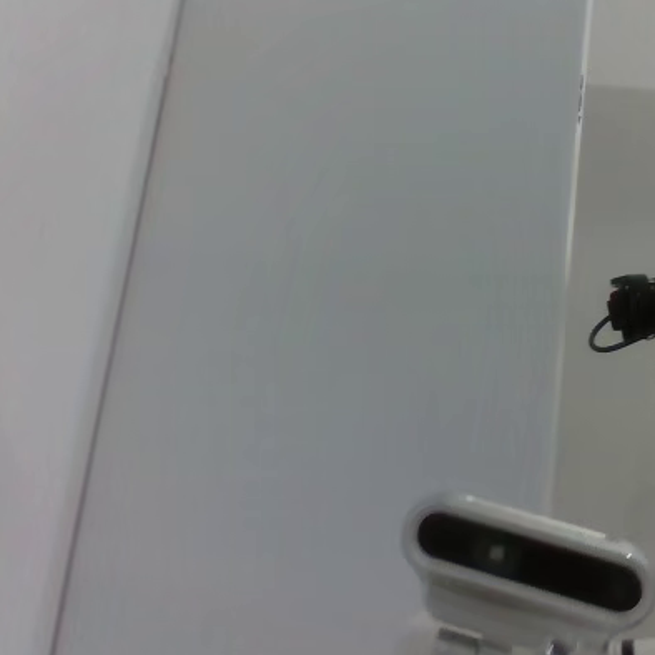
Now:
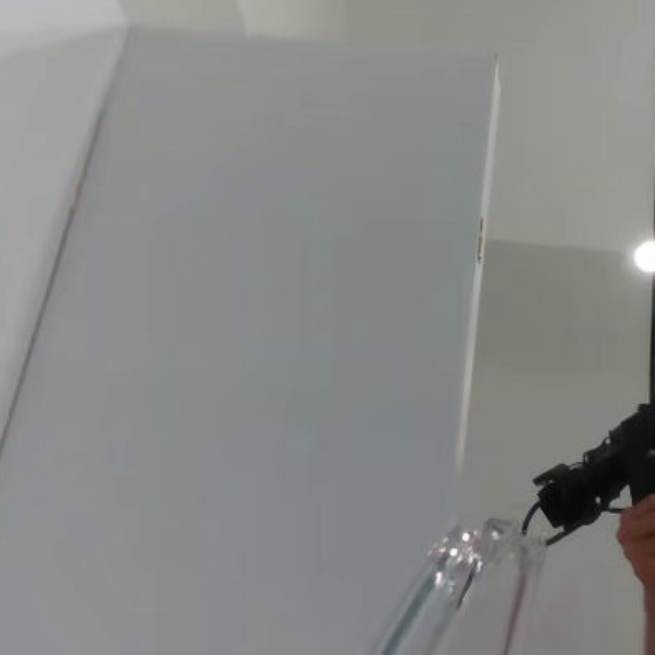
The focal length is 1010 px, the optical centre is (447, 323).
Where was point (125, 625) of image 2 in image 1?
[249, 489]
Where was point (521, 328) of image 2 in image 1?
[607, 178]
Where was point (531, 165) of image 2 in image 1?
[617, 2]
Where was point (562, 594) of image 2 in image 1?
[651, 442]
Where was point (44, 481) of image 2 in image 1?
[162, 354]
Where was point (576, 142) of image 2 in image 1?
out of view
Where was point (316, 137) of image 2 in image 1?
out of view
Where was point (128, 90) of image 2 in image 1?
out of view
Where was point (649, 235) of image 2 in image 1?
out of view
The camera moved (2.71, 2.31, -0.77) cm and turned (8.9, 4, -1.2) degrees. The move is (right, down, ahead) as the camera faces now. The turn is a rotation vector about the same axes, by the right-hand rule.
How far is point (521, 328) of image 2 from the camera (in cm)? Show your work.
Same point in image 1: (607, 178)
Lens distortion: small
Without the rotation = (607, 178) rotated by (-8.9, -4, 1.2) degrees = (535, 339)
Parallax in x = 535 - 521 = 14 px
Pixels from centre = 535 - 447 = 88 px
Depth = (focal length * move right - pixels from centre * move ahead) / parallax = (1010 * 2.71 - 88 * (-0.77)) / 14 = (2737.1 - (-67.76)) / 14 = 2804.86 / 14 = 200.3 cm
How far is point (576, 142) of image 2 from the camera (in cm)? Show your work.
Same point in image 1: out of view, so can't triangulate
Depth ~ 223.8 cm
